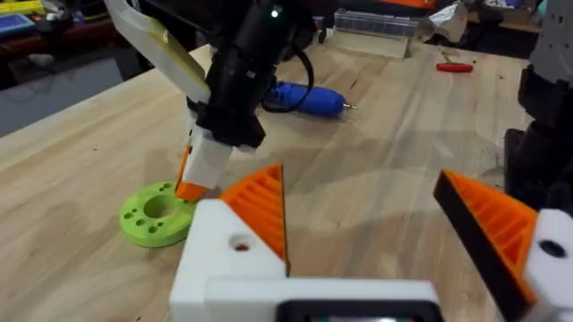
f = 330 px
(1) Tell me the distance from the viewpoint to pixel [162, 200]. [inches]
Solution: 15.3
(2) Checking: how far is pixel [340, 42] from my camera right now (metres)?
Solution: 0.840
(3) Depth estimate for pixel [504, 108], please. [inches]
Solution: 23.5
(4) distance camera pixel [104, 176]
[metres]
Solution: 0.442
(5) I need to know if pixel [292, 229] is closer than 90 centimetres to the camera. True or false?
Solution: true
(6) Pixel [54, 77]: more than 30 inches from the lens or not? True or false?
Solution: true
